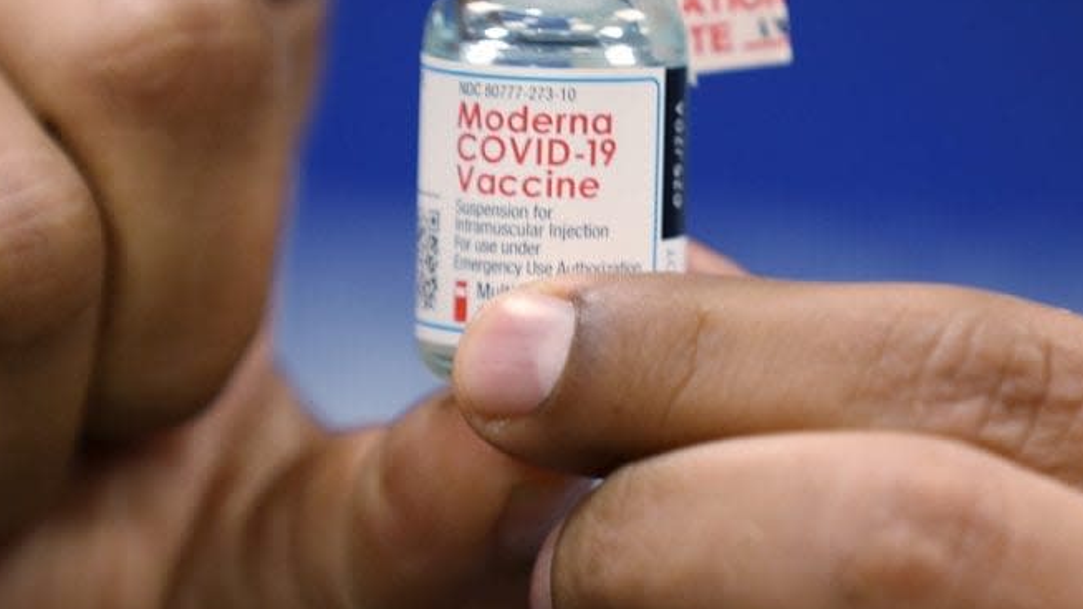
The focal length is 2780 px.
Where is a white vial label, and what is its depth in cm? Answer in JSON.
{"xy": [543, 181], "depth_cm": 23.7}
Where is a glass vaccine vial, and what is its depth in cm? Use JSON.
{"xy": [552, 73], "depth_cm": 23.7}
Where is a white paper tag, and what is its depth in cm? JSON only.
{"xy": [734, 12], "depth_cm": 26.6}
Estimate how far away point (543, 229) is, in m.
0.238
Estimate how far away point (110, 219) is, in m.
0.263
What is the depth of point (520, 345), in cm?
22.6
